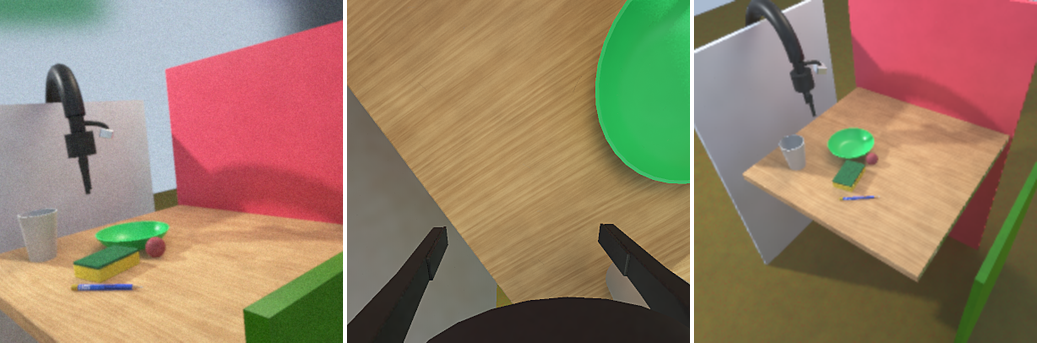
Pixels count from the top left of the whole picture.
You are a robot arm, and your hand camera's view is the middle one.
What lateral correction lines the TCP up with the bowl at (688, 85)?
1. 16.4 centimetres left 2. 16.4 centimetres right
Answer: 2
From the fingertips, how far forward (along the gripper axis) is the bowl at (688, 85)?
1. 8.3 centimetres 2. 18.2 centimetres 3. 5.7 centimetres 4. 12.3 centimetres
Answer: 4
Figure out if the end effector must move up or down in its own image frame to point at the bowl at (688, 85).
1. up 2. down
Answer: 1
